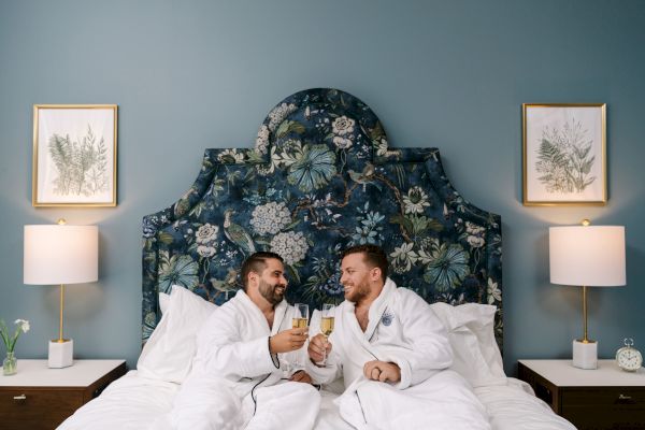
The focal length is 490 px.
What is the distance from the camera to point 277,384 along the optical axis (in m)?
2.10

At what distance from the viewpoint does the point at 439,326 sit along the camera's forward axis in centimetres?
218

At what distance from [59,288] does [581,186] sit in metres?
3.05

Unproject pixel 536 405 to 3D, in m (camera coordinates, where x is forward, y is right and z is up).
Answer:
(2.04, 0.90, -0.80)

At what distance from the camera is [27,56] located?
2822 mm

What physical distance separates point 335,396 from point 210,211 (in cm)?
117

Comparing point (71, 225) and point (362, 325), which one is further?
point (71, 225)

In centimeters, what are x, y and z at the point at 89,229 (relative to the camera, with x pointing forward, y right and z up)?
(261, -125, -8)

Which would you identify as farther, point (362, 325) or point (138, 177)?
point (138, 177)

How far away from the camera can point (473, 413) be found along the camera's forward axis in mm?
1722

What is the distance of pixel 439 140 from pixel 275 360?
1.55 meters

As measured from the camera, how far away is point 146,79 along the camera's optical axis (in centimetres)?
281

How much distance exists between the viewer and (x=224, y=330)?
220cm

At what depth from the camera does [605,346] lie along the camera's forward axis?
9.10 feet

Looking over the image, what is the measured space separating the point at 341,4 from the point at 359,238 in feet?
4.44

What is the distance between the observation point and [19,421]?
2.27 metres

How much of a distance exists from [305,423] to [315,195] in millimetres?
1220

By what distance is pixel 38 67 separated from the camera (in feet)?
9.26

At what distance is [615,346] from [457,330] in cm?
108

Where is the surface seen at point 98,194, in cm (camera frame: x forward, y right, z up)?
(279, -128, 12)
